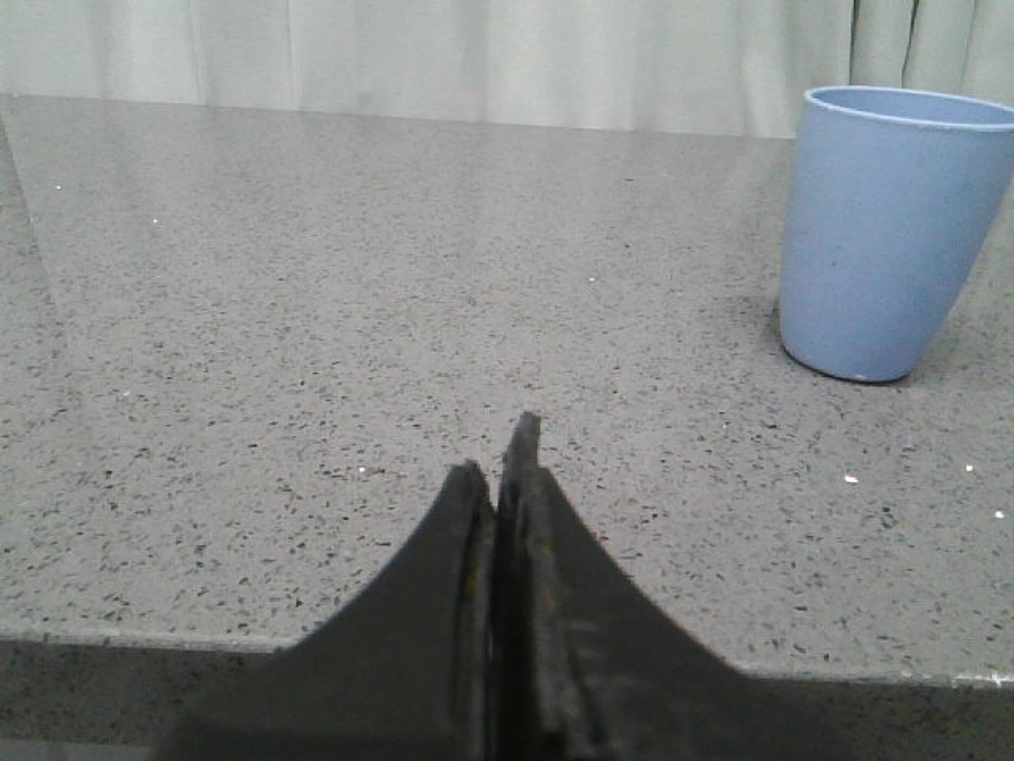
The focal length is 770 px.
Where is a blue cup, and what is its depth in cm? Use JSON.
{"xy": [884, 232], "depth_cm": 28.3}
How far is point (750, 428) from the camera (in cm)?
28.5
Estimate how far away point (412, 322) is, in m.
0.35
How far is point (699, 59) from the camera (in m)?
0.73
